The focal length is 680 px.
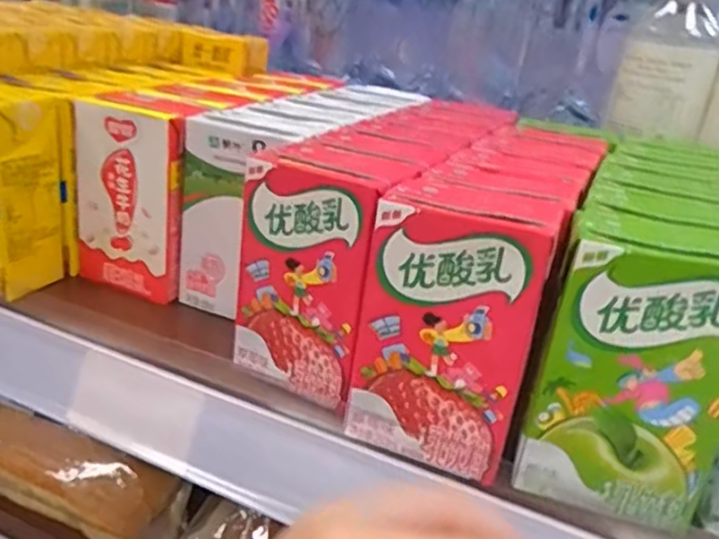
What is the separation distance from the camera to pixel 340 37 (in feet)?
1.899

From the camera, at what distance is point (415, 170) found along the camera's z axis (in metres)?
0.297

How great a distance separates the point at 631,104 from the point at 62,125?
36.7 centimetres

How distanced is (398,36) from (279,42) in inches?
3.90

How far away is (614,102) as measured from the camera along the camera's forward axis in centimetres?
49.4

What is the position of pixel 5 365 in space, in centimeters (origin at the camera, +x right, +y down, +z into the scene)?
(-18.5, 5.0, 34.5)

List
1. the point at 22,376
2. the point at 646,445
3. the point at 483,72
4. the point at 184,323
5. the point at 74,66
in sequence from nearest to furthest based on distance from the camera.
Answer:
the point at 646,445 < the point at 22,376 < the point at 184,323 < the point at 74,66 < the point at 483,72

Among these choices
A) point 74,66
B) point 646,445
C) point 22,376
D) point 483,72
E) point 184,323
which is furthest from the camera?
point 483,72

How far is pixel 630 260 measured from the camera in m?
0.236

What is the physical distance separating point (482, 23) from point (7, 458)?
45.6 cm

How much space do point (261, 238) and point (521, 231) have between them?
0.114m

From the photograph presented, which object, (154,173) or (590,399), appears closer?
(590,399)

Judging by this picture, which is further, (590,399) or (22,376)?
(22,376)

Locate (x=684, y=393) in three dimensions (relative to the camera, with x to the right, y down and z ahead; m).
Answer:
(0.113, 0.043, 0.247)

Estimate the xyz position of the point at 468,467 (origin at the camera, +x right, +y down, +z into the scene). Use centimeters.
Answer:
(4.3, 7.8, 27.3)

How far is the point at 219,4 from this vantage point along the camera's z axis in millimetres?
599

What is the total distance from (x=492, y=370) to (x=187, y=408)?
0.138 metres

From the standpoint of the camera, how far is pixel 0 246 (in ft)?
1.141

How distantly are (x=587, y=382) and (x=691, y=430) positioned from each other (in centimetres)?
3.8

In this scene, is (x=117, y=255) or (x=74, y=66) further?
(x=74, y=66)

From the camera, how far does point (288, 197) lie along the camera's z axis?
28.5cm

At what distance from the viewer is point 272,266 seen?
0.303 metres

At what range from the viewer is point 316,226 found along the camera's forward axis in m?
0.285
